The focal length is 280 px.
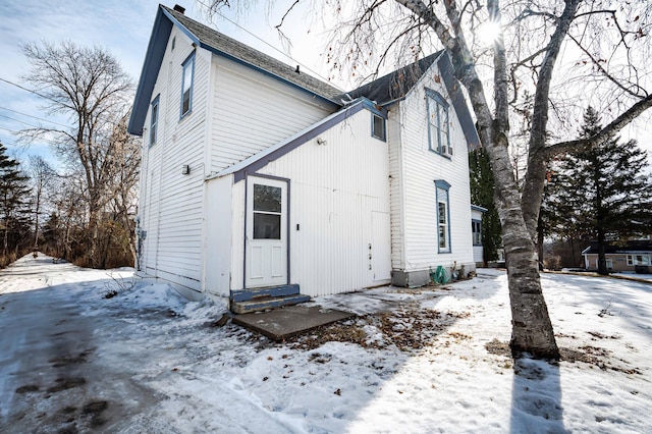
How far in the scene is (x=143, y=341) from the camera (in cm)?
425

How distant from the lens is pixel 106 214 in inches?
741

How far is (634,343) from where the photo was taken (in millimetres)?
3793

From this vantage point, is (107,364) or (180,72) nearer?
(107,364)

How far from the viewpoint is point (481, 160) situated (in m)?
20.5

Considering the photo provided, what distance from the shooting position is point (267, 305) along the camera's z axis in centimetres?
564

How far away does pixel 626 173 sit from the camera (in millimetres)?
20672

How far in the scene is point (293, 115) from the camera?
8727mm

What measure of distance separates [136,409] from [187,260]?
16.4ft

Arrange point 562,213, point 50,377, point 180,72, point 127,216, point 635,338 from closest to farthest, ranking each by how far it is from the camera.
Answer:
point 50,377
point 635,338
point 180,72
point 127,216
point 562,213

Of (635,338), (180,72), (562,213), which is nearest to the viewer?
(635,338)

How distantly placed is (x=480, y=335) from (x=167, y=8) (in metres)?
11.9

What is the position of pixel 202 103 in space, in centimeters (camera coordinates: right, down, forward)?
(-311, -285, 710)

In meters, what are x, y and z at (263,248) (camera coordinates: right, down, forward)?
(-1.35, 0.67, 6.10)

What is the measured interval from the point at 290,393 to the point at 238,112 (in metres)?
6.70

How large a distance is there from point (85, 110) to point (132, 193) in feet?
25.3

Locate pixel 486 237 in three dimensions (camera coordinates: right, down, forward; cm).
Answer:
(1066, 139, 1878)

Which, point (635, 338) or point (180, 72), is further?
point (180, 72)

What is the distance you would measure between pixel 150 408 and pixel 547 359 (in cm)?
418

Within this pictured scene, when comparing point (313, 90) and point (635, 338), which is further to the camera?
point (313, 90)

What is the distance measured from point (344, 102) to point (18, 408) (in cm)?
1033

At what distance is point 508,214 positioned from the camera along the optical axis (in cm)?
368

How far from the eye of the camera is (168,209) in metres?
8.48
